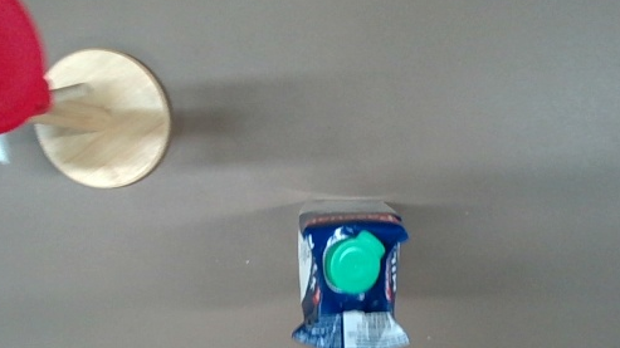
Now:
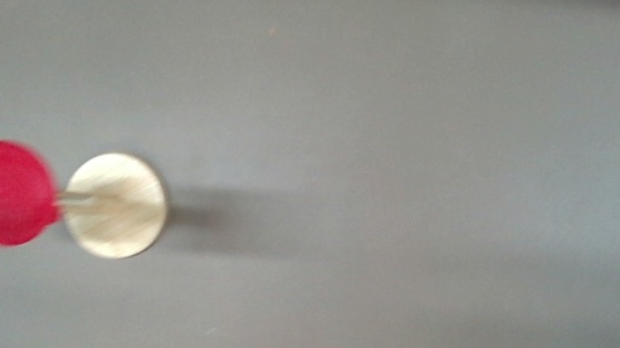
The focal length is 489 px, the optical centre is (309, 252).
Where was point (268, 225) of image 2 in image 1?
[301, 121]
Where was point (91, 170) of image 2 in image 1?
[67, 73]
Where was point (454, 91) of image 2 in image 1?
out of view
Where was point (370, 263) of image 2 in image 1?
[431, 152]
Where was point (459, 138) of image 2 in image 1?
out of view
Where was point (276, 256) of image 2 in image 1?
[315, 159]
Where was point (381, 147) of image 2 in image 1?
[434, 3]
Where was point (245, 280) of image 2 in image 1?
[281, 194]
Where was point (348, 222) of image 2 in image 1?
[401, 105]
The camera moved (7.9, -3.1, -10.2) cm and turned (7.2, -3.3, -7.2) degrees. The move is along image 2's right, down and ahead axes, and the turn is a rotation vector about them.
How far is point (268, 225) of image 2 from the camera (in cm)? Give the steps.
Match in image 1: (301, 121)
Lens distortion: small
Without the rotation = (301, 121) rotated by (-7.2, 3.3, 7.2) degrees = (341, 187)
Parallax in x = 341 - 268 = 73 px
Pixels from centre = 341 - 309 = 32 px
Depth = (focal length · move right - pixels from centre · move ahead) / parallax = (489 · 7.9 - 32 · (-10.2)) / 73 = (3863.1 - (-326.4)) / 73 = 4189.5 / 73 = 57.4 cm
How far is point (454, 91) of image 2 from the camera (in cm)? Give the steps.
Match in image 1: out of view, so can't triangulate
Depth ≈ 53.6 cm
